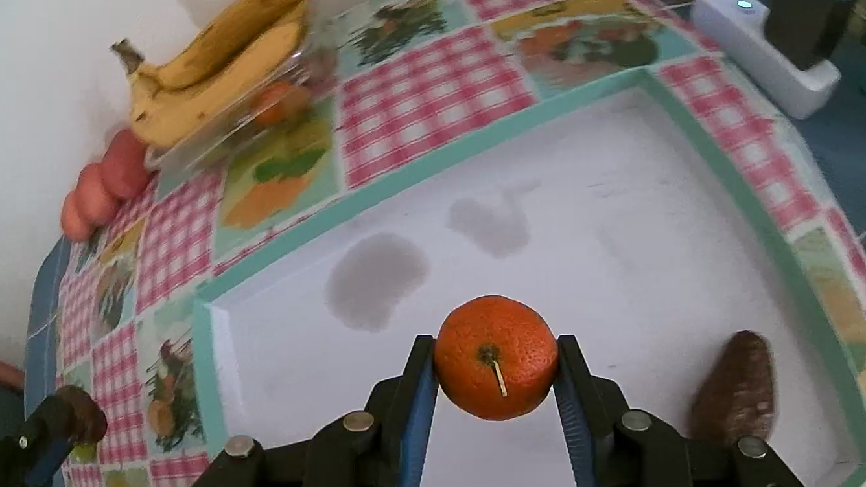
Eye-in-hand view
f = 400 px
farther from viewpoint the tray @ (610,216) vs the orange @ (494,348): The tray.
the orange @ (494,348) width, estimated: 3.3 centimetres.
